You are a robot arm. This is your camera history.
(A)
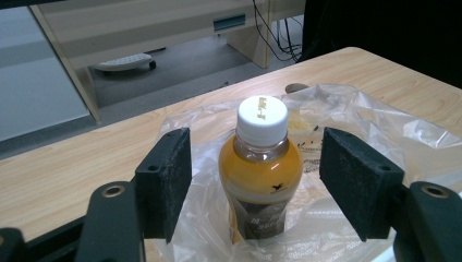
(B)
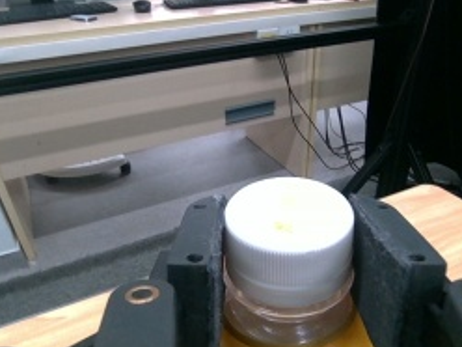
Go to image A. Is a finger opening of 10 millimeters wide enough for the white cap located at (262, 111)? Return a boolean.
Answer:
False
